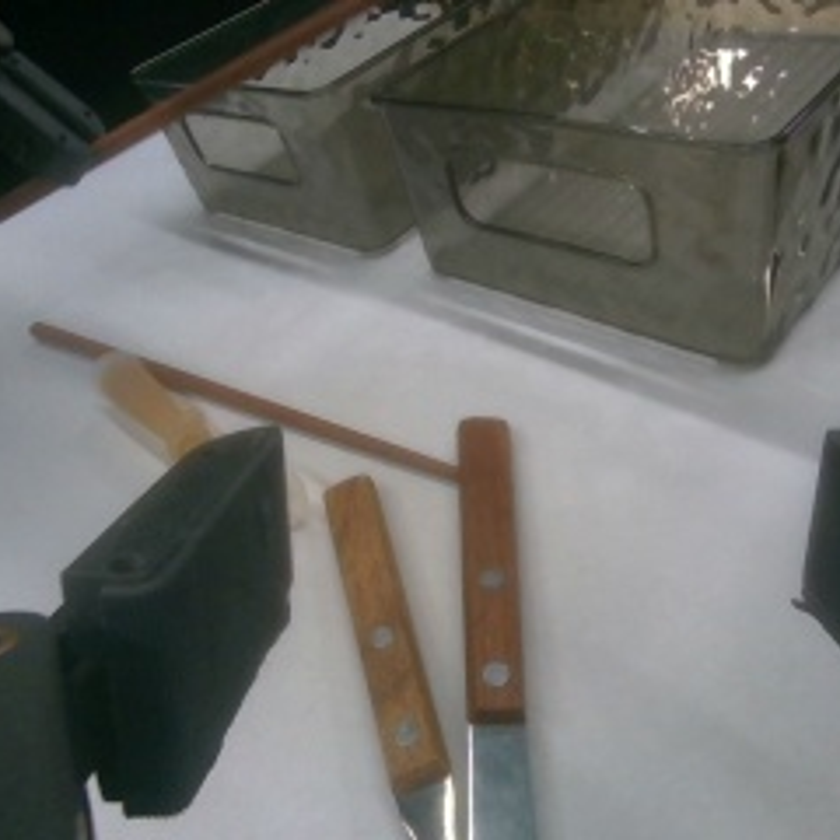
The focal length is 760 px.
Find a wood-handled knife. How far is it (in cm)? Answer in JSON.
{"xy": [421, 775], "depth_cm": 16.2}
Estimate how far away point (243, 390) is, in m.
0.296
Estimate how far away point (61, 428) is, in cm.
30.4
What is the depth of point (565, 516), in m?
0.218
